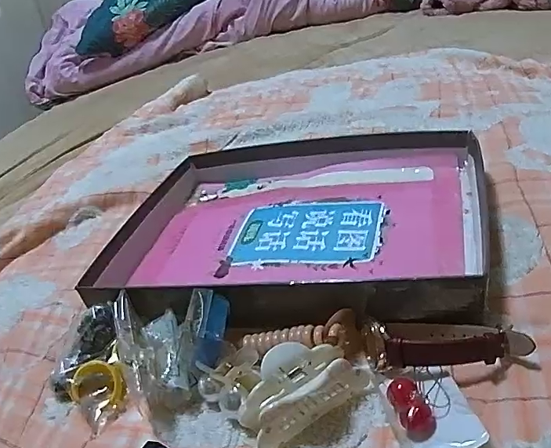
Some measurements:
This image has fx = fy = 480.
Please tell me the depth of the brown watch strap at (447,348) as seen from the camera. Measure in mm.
243 mm
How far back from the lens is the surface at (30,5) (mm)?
2577 mm
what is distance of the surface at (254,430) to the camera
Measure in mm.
252 mm
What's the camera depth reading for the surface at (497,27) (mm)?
1079 mm
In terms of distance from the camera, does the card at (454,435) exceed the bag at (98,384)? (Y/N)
N
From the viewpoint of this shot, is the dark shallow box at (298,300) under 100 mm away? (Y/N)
N
